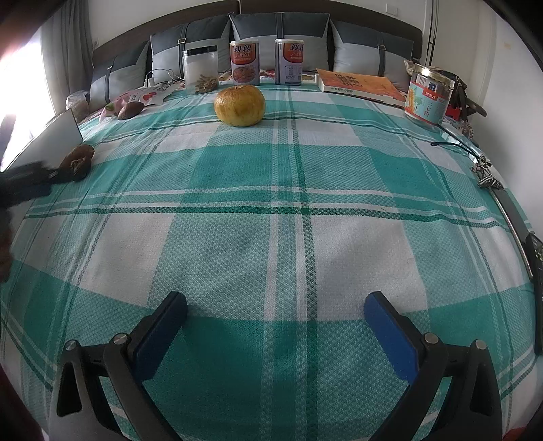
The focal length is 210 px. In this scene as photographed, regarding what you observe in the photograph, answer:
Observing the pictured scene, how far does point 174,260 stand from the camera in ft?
0.41

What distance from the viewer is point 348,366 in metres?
0.09

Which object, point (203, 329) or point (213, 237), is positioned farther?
point (213, 237)

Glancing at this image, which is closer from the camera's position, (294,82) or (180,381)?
(180,381)

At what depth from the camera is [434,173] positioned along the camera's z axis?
7.34 inches

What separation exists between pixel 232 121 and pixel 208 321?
223mm

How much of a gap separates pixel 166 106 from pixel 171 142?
21.7cm

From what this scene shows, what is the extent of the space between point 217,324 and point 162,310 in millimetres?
31

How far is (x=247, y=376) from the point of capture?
0.08 meters

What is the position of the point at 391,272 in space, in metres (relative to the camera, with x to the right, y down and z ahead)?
(0.075, 0.025, 0.118)

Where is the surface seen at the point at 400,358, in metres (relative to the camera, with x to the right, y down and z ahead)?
(0.050, 0.049, 0.060)

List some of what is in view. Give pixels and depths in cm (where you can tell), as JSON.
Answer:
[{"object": "dark headboard", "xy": [373, 21]}, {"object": "curtained window", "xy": [20, 68]}, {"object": "bed", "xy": [271, 210], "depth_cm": 14.9}]

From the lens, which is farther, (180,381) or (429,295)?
(429,295)

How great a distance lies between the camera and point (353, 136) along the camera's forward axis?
8.86 inches

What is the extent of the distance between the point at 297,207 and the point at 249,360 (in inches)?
4.20

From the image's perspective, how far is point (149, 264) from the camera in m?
0.12

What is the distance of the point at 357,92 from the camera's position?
343 millimetres

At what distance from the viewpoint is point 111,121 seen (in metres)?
0.35
